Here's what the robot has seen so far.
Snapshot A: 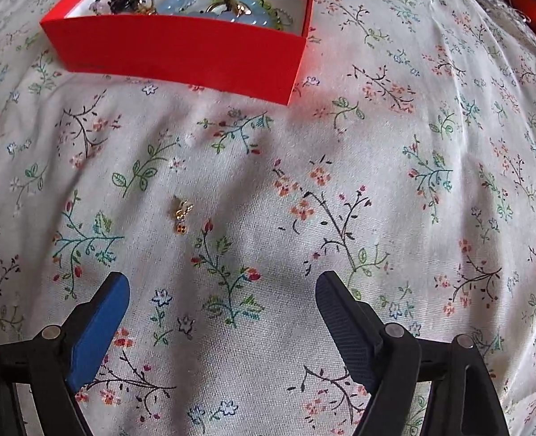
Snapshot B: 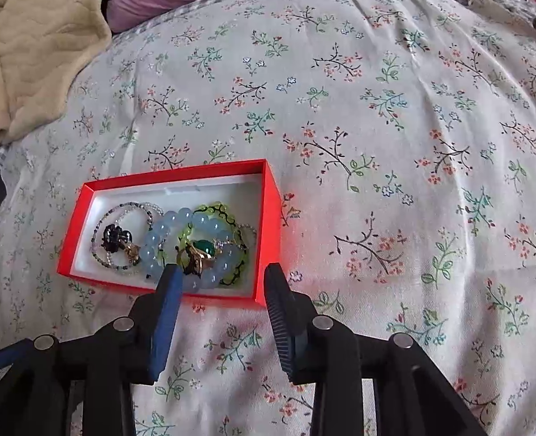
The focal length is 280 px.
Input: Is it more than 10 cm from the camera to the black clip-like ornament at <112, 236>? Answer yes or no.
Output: Yes.
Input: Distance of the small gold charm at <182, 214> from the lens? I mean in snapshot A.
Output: 13.6 cm.
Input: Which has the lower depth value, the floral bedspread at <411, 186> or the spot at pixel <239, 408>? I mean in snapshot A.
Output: The spot at pixel <239, 408>.
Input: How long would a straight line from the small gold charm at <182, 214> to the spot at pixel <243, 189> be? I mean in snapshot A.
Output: 3.4 cm.
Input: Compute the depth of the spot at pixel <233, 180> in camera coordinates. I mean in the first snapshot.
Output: 14.2 cm.
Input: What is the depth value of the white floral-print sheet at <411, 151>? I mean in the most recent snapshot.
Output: 20.7 cm.
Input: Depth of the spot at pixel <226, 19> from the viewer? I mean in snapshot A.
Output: 11.6 cm.
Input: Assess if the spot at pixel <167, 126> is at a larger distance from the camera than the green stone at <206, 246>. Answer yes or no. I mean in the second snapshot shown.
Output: Yes.
